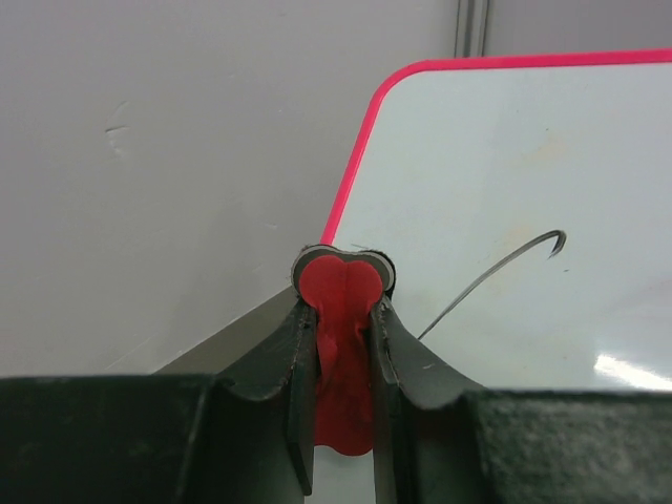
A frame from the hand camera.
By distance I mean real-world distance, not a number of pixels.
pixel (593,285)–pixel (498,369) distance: 4.7 cm.
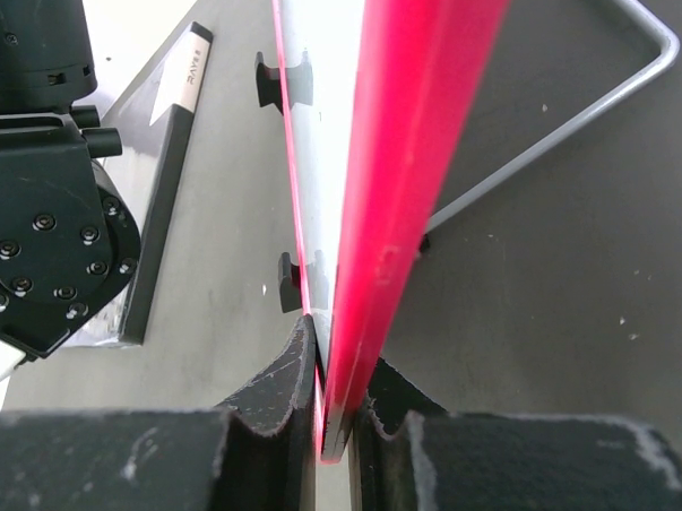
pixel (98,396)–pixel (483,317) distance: 36.1 cm.
